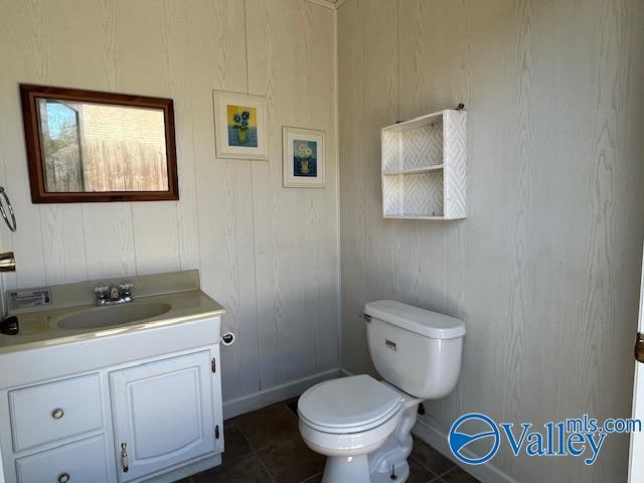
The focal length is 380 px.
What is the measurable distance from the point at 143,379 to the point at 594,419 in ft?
5.67

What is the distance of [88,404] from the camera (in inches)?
58.5

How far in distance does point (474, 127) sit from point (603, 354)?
101 centimetres

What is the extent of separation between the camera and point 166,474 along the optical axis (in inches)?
68.7

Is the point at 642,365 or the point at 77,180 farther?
the point at 77,180

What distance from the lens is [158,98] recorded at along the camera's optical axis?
1972mm

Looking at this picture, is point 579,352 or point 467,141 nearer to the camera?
point 579,352

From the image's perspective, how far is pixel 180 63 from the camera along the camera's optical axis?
2.02m

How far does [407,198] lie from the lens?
204cm

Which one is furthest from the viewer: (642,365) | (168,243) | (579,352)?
(168,243)

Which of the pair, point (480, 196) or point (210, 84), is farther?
point (210, 84)

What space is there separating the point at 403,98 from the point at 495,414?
1.61 metres

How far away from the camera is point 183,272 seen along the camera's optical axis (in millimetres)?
2068

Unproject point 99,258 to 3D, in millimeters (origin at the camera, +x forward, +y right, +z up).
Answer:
(1896, -1121, -84)

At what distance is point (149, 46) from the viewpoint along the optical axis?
194 cm

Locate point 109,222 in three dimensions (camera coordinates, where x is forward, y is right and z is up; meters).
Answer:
(1.91, -1.08, 0.09)

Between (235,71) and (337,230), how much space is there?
1185mm

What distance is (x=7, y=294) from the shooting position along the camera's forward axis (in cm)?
169

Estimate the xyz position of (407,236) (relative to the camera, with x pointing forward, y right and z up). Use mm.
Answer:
(2068, 466, 25)

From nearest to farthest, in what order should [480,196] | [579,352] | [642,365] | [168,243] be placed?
[642,365]
[579,352]
[480,196]
[168,243]

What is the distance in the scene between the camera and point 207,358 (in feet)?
5.66

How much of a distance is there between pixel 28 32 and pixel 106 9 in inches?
14.0

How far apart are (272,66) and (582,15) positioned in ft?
5.22
